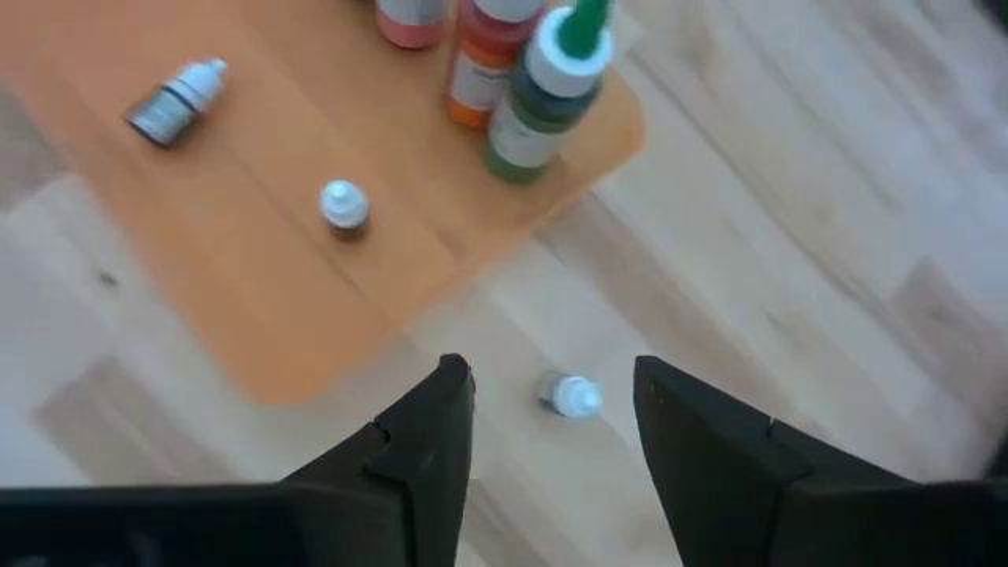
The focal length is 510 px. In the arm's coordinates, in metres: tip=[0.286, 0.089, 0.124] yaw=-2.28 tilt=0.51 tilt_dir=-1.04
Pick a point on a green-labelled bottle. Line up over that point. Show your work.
Green-labelled bottle: at (555, 88)
Spot straight below the gripper: (474, 360)
Error right in the picture ~ 0.017 m
Error up in the picture ~ 0.098 m
Picture right, in the arm's axes = (cos(yaw), sin(yaw)) = (cos(-2.28), sin(-2.28)) = (-0.651, -0.759)
Picture up, in the arm's axes = (-sin(yaw), cos(yaw)) = (0.759, -0.651)
Move = error right * picture right + error up * picture up = 0.017 * (-0.651, -0.759) + 0.098 * (0.759, -0.651) = (0.063, -0.077) m
New position = tip + move = (0.286, 0.089) + (0.063, -0.077) = (0.349, 0.012) m
Distance to move = sqrt(0.063**2 + (-0.077)**2) = 0.099 m
Lined up before moving (within 0.02 m)? 0.099 >= 0.02, so no
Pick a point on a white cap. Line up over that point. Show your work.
White cap: at (197, 84)
Spot straight below the gripper: (474, 360)
Error right in the picture ~ -0.128 m
Error up in the picture ~ 0.122 m
Picture right, in the arm's axes = (cos(yaw), sin(yaw)) = (cos(-2.28), sin(-2.28)) = (-0.651, -0.759)
Picture up, in the arm's axes = (-sin(yaw), cos(yaw)) = (0.759, -0.651)
Move = error right * picture right + error up * picture up = -0.128 * (-0.651, -0.759) + 0.122 * (0.759, -0.651) = (0.176, 0.018) m
New position = tip + move = (0.286, 0.089) + (0.176, 0.018) = (0.462, 0.107) m
Distance to move = sqrt(0.176**2 + 0.018**2) = 0.177 m
Lined up before moving (within 0.02 m)? 0.177 >= 0.02, so no
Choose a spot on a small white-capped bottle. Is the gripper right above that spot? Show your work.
Small white-capped bottle: at (169, 111)
Spot straight below the gripper: (474, 360)
Error right in the picture ~ -0.138 m
Error up in the picture ~ 0.107 m
Picture right, in the arm's axes = (cos(yaw), sin(yaw)) = (cos(-2.28), sin(-2.28)) = (-0.651, -0.759)
Picture up, in the arm's axes = (-sin(yaw), cos(yaw)) = (0.759, -0.651)
Move = error right * picture right + error up * picture up = -0.138 * (-0.651, -0.759) + 0.107 * (0.759, -0.651) = (0.171, 0.035) m
New position = tip + move = (0.286, 0.089) + (0.171, 0.035) = (0.457, 0.124) m
Distance to move = sqrt(0.171**2 + 0.035**2) = 0.175 m
Lined up (within 0.02 m)? 0.175 >= 0.02, so no
